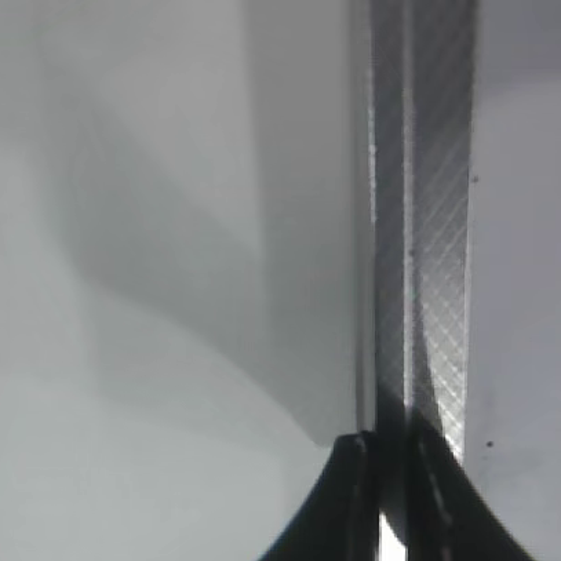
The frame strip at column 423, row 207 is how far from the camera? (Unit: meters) Approximately 0.122 meters.
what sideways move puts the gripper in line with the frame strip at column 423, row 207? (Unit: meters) Maybe 0.005 meters right.
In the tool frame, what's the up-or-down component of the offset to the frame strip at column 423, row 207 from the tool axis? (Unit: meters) Offset is 0.049 meters up.
